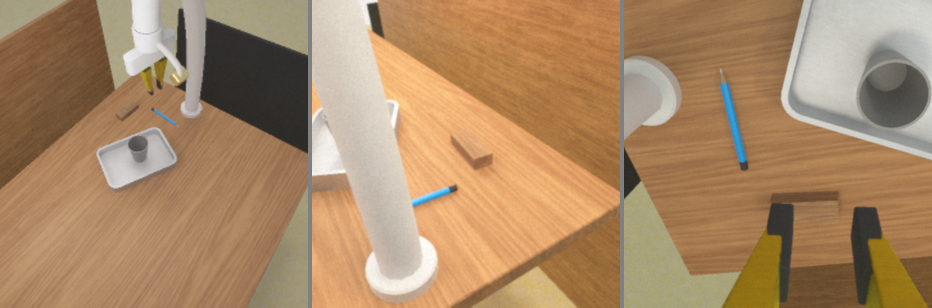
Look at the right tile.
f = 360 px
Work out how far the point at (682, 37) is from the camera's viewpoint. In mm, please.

458 mm.

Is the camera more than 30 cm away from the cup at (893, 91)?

Yes.

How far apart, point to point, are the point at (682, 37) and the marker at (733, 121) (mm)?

119 mm.

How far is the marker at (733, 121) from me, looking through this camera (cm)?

49.0 cm.

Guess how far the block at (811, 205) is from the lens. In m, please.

0.519 m.

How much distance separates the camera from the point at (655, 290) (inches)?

78.5 in.

